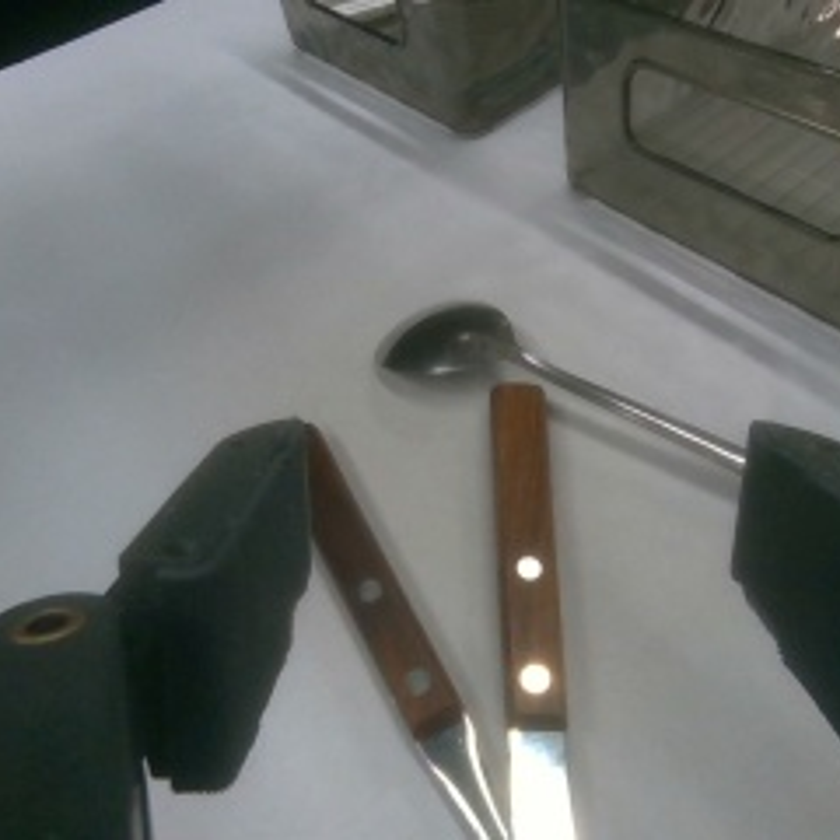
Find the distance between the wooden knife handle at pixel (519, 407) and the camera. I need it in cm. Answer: The depth is 21.6 cm.
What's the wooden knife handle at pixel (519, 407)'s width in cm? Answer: 1.4 cm or so.
